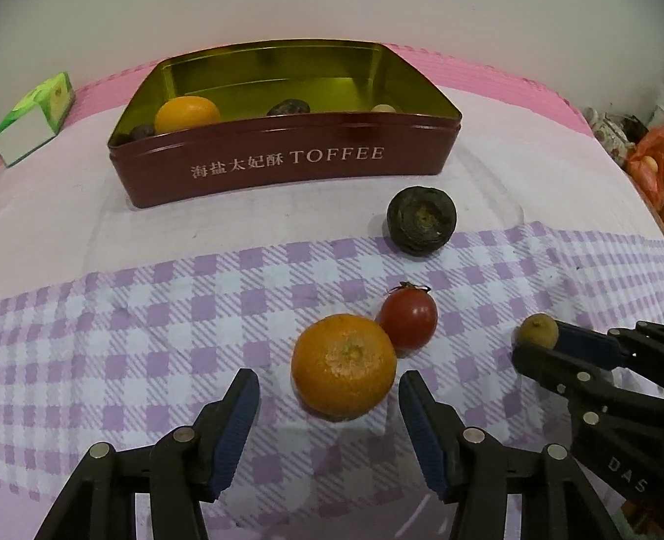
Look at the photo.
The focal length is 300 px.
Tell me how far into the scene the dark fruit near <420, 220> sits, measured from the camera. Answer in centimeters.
16.0 centimeters
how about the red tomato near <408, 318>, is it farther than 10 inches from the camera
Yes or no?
no
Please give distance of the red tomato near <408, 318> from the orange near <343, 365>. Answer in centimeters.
3.9 centimeters
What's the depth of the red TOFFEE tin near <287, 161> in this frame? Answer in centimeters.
17.9 centimeters
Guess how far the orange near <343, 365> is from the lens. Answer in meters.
0.106 meters
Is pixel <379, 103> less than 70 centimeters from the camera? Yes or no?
yes
